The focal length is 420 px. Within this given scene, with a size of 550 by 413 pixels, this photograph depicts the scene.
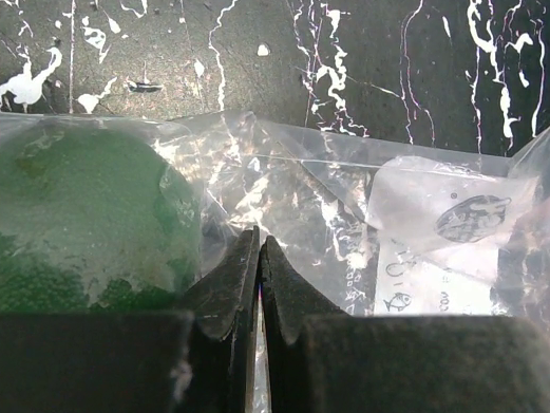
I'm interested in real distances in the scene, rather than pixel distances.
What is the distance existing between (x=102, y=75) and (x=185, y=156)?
0.039 meters

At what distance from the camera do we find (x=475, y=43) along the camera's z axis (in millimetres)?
211

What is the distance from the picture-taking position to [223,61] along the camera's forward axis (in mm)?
149

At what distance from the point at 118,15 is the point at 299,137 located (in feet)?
0.264

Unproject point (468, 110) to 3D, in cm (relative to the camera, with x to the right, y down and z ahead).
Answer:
(10.1, -5.0, 21.6)

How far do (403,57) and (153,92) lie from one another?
0.117 m

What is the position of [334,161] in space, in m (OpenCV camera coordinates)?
(0.026, -0.020, 0.182)

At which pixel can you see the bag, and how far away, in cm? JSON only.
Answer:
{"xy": [324, 199], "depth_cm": 18.3}

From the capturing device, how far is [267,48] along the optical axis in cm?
15.7

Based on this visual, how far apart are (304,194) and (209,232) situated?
0.146ft

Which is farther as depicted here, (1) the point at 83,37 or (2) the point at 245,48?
(2) the point at 245,48

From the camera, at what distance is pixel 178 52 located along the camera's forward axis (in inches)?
5.56

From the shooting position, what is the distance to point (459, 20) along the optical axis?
0.202 m

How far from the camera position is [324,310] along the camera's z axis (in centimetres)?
8.2

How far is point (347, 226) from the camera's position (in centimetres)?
19.1

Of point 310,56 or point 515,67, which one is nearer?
point 310,56

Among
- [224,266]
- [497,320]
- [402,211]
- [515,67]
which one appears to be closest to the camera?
[497,320]

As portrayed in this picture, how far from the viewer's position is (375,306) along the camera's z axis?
7.98 inches
